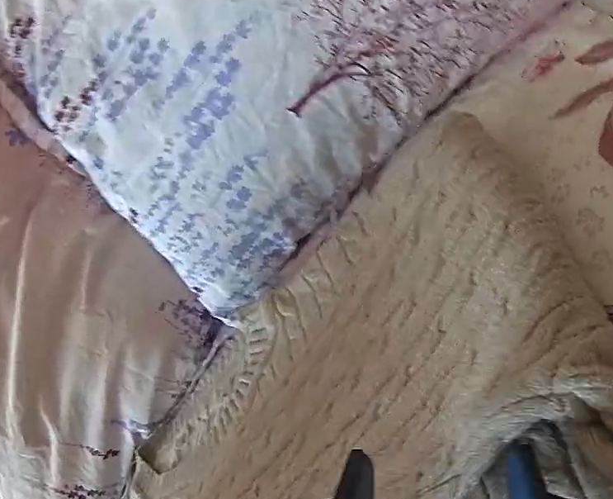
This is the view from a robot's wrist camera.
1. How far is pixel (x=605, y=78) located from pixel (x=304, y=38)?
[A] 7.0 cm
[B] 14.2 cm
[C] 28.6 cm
[B] 14.2 cm
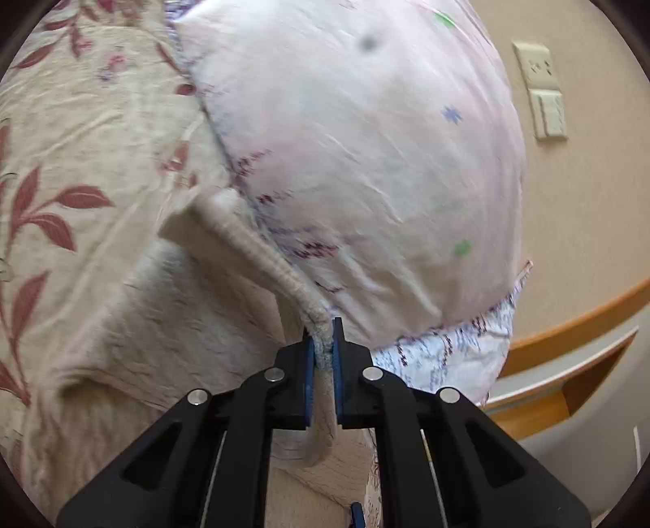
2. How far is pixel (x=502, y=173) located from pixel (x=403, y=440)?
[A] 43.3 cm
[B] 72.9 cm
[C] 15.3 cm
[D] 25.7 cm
[D] 25.7 cm
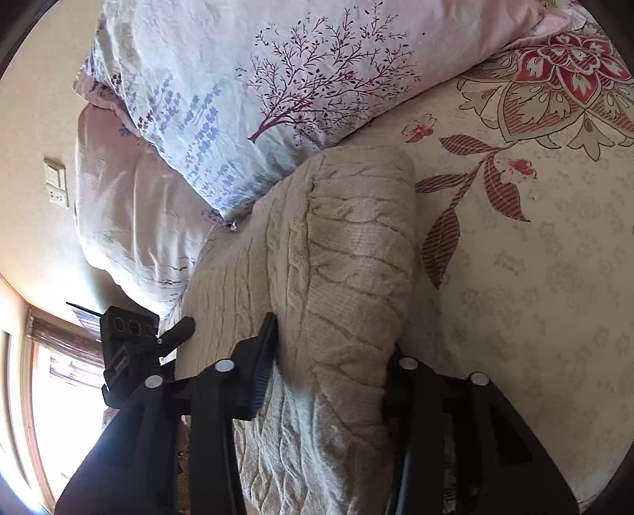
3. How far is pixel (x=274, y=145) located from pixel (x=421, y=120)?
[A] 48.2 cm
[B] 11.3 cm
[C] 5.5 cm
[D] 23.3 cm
[B] 11.3 cm
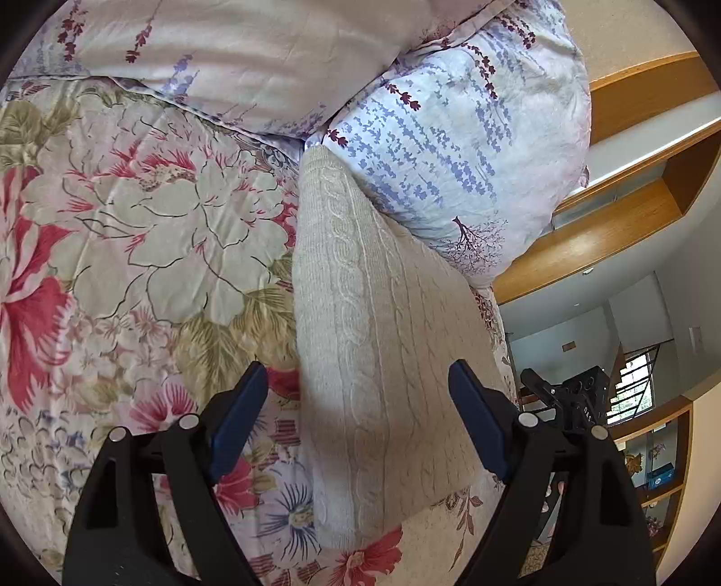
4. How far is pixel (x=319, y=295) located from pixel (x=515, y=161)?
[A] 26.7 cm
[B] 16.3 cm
[A] 26.7 cm
